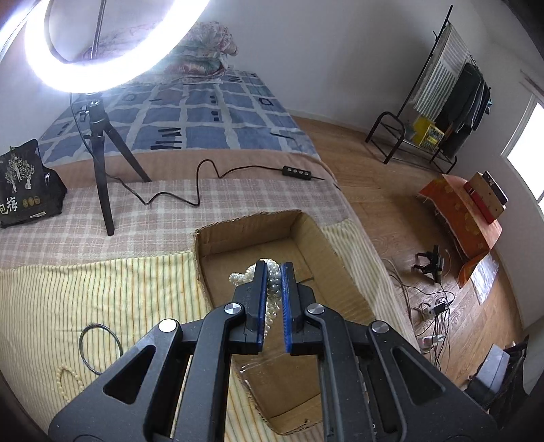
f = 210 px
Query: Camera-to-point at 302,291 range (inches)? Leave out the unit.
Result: 3.7
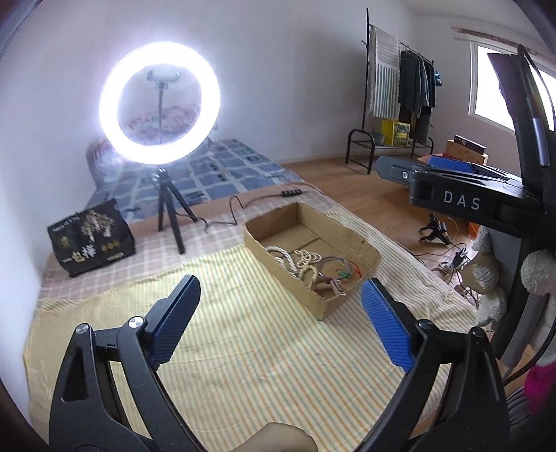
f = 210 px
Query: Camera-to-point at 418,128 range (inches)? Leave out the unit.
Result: 76.6
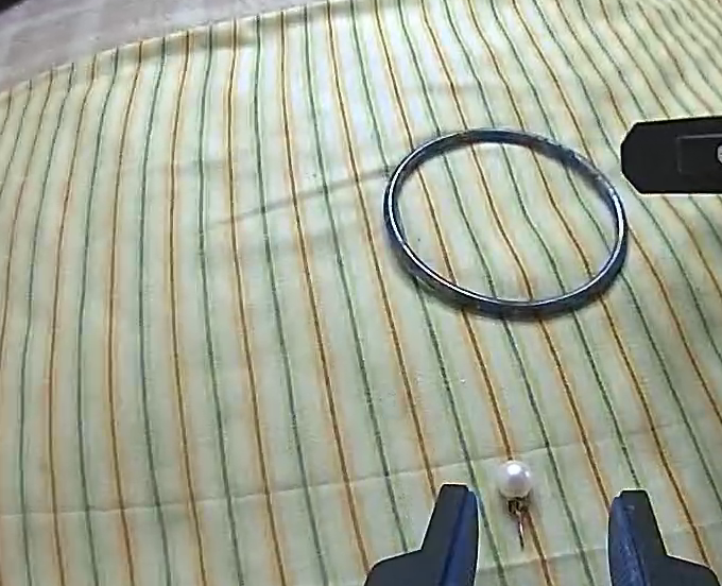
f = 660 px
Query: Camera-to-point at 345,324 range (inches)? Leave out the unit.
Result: 6.5
